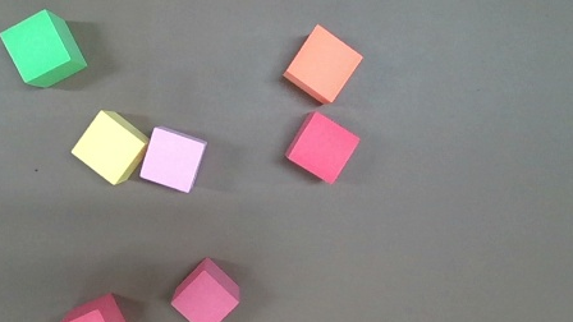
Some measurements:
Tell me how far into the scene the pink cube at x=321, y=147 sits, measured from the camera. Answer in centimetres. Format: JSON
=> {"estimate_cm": 55.7}
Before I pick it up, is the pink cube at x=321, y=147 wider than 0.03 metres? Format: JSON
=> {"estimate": true}
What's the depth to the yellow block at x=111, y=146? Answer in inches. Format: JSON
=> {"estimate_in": 22.1}
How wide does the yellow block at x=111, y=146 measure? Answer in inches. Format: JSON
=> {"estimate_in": 2.7}
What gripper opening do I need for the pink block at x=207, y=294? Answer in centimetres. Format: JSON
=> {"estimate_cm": 6.5}
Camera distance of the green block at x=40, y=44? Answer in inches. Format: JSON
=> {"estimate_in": 21.4}
